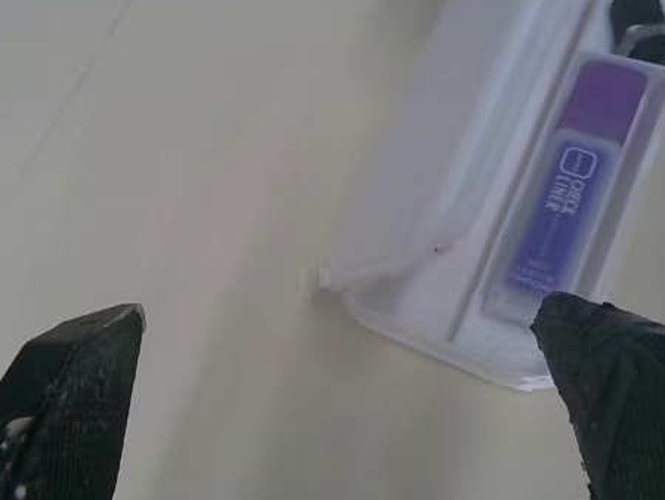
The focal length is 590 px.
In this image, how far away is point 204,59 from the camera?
288mm

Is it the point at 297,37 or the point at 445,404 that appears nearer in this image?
the point at 445,404

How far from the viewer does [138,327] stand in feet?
0.32

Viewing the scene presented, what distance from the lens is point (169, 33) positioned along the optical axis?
29.9cm

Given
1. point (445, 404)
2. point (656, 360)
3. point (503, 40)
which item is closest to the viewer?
point (656, 360)

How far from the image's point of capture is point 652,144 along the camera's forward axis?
225mm

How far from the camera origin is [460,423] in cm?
21.0

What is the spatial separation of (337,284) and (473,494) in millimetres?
91

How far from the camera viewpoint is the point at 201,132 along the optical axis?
0.894 ft

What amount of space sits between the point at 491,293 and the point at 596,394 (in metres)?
0.14

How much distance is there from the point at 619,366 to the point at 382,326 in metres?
0.15

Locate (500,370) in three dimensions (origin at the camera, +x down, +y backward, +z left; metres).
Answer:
(0.044, -0.214, -0.061)

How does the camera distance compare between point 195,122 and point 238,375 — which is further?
point 195,122

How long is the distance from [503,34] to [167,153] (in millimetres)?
158

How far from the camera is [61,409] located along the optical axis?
0.07 metres

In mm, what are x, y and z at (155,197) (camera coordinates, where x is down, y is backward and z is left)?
(-24, -263, 81)

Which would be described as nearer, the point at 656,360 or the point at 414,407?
the point at 656,360

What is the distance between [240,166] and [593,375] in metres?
0.20

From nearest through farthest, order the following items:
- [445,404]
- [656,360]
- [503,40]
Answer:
[656,360], [445,404], [503,40]

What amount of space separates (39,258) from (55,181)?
40 mm

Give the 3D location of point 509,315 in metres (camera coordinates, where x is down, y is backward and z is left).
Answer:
(0.025, -0.221, -0.066)

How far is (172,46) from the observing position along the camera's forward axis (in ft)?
0.97

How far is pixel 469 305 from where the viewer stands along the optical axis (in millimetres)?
223
